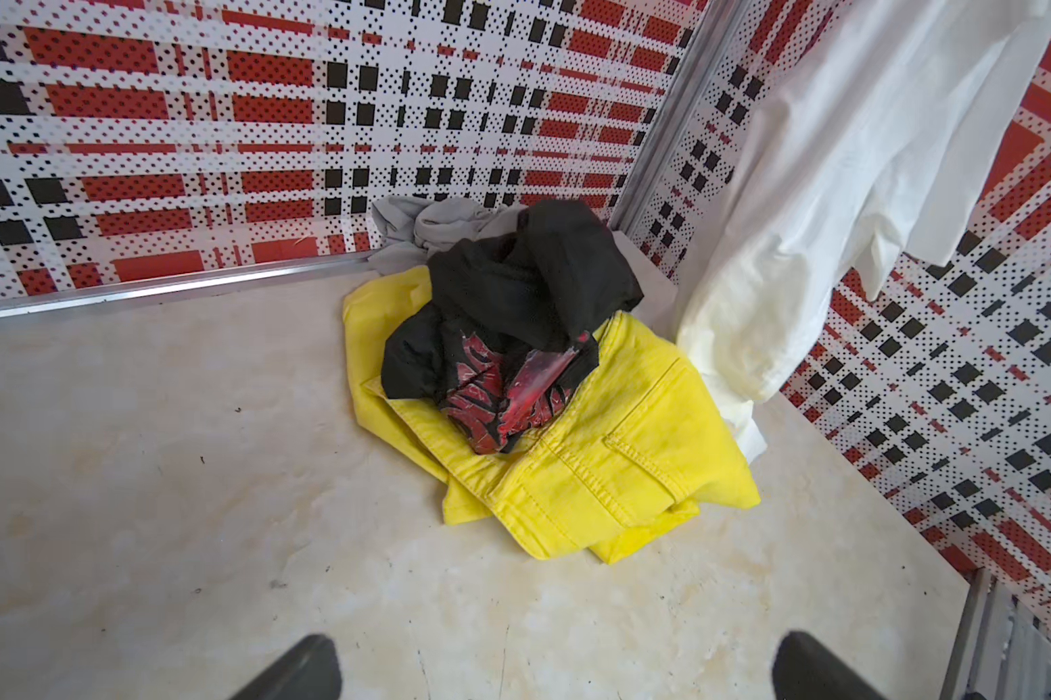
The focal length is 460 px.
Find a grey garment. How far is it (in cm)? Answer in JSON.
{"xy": [422, 226], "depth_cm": 55.0}
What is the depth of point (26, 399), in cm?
33.0
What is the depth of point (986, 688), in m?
0.49
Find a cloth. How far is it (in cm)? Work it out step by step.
Location: (494, 350)
Endpoints: (429, 261), (590, 371)
Size in pixels = √((590 - 429)² + (371 - 261)²) = 195 px
Physical size ≈ 17.0 cm
Depth = focal length × physical size / size in pixels = 460 × 17.0 / 195 = 40.1 cm
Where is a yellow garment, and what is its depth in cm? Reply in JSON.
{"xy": [602, 480], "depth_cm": 39.1}
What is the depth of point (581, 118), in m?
0.64
